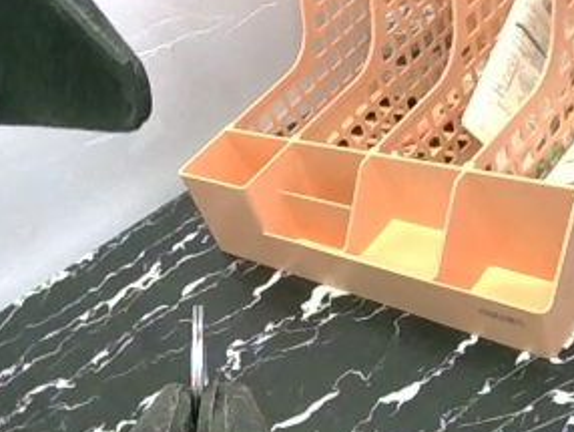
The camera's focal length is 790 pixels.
Q1. Depth to pixel (416, 314), please. Roughly is fine.
A1. 57 cm

Q2. Depth to pixel (115, 300), please. Roughly is fine.
A2. 72 cm

Q3. Depth to pixel (217, 111), please. Roughly is fine.
A3. 84 cm

Q4. Depth to pixel (378, 340), please. Roughly is fine.
A4. 56 cm

Q5. Depth to pixel (420, 189), please. Roughly is fine.
A5. 57 cm

Q6. Depth to pixel (147, 306), please. Roughly is fine.
A6. 69 cm

